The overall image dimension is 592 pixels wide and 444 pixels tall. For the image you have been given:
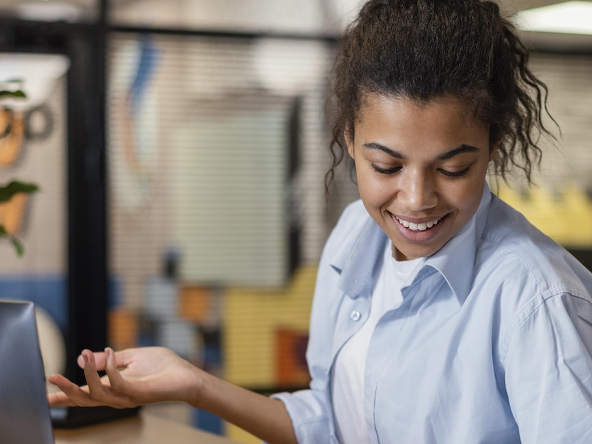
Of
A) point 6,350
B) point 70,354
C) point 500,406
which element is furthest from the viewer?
point 70,354

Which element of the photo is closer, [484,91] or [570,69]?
[484,91]

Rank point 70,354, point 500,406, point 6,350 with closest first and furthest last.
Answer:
point 6,350 → point 500,406 → point 70,354

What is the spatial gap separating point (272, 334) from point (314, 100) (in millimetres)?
906

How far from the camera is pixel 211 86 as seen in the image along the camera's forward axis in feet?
14.3

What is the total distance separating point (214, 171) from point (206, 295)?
463 mm

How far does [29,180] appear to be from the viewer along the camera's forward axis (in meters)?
4.15

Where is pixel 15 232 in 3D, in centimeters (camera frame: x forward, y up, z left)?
(417, -4, 98)

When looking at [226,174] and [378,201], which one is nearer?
[378,201]

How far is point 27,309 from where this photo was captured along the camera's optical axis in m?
1.13

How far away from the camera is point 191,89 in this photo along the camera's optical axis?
4345 mm

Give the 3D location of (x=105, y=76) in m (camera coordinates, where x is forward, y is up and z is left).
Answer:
(4.24, 0.52, 0.68)

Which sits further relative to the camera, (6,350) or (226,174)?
(226,174)

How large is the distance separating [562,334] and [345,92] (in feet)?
1.70

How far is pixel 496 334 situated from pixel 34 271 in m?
2.93

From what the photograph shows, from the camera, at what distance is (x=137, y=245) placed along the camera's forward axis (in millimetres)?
4312

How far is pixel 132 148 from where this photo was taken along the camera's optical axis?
4.31 meters

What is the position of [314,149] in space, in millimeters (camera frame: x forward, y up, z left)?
(4469, 276, -73)

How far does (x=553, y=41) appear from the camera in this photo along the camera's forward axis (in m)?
4.71

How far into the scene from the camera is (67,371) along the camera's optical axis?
13.6 ft

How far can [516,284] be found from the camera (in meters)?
1.48

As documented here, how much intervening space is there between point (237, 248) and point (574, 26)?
1.67 m

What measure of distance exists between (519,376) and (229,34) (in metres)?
3.13
